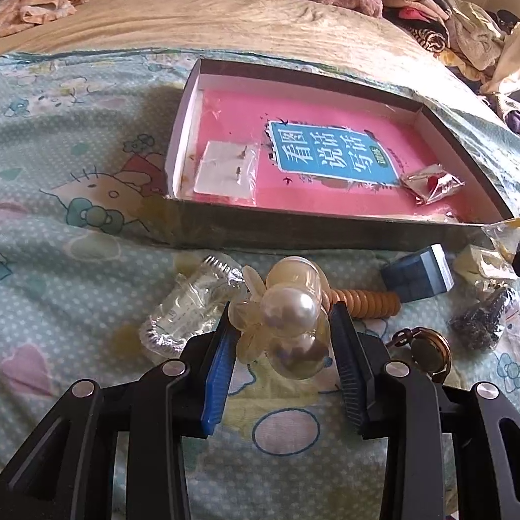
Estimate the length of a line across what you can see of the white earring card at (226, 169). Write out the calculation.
Actual span ≈ 4.3 cm
Edge pixels: (198, 167), (256, 173)
Span in pixels = √((256 − 198)² + (173 − 167)²) = 58 px
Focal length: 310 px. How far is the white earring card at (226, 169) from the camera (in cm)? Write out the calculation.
Depth = focal length × actual span / span in pixels = 310 × 4.3 / 58 = 23.0 cm
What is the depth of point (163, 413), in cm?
6.0
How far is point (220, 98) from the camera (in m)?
0.299
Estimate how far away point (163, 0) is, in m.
0.665
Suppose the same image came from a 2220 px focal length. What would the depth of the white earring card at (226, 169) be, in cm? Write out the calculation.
Depth = focal length × actual span / span in pixels = 2220 × 4.3 / 58 = 164.6 cm
